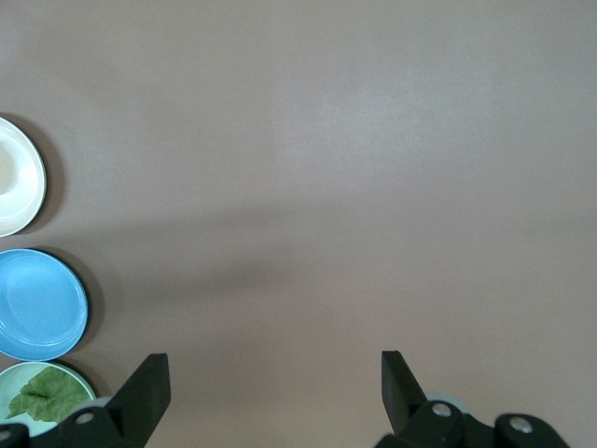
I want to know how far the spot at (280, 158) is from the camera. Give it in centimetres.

57.4 cm

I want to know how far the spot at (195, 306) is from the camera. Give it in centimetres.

61.9 cm

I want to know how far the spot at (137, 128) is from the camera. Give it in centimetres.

57.3 cm

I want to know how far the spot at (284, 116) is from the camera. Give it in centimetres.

56.3 cm

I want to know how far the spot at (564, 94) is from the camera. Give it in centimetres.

54.5 cm

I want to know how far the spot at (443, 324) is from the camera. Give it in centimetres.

61.1 cm

